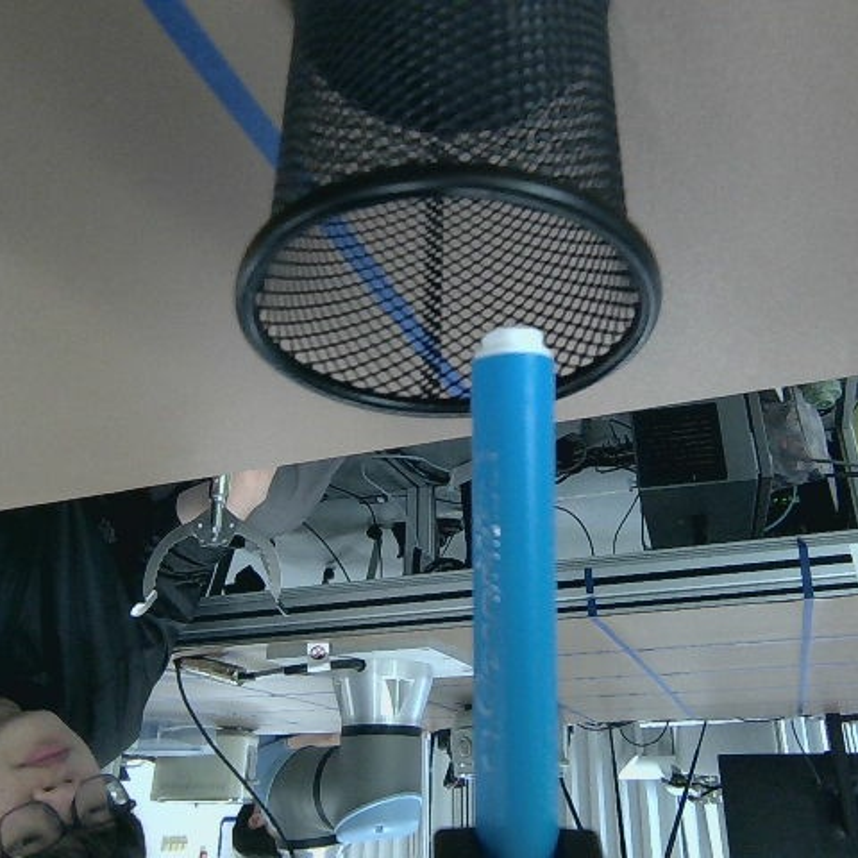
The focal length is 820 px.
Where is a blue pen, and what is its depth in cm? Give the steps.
Pixel: (515, 608)
Edge pixels: (472, 593), (556, 592)
Size in the image = √((556 - 472)² + (593 - 592)²) = 84 px
Actual size ≈ 1.4 cm
Distance from the camera = focal length · actual size / size in the image = 820 · 1.4 / 84 = 13.7 cm
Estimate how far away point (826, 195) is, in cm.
28.8
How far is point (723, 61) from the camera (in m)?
0.236
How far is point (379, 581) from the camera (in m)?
1.155
